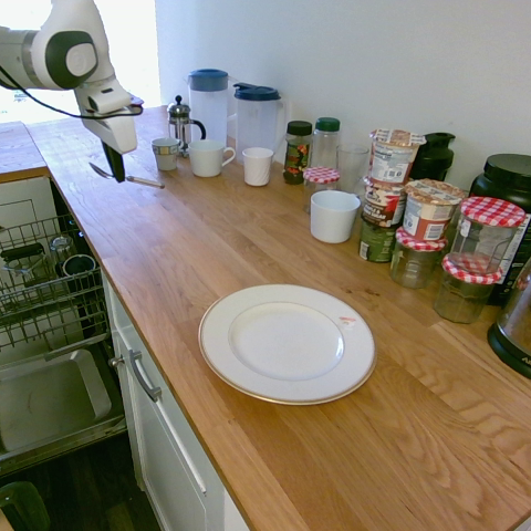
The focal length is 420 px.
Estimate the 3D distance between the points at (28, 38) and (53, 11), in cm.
6.5
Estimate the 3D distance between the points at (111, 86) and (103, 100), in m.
0.042
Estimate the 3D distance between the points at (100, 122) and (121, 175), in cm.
12.4
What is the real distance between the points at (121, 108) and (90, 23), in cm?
13.9
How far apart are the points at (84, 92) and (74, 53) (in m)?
0.098
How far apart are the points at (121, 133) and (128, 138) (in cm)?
1.8
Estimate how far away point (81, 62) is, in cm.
68.4
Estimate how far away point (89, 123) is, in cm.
88.5
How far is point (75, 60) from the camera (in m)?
0.674
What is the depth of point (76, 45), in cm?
66.8
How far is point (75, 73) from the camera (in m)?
0.680
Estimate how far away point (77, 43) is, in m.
0.668
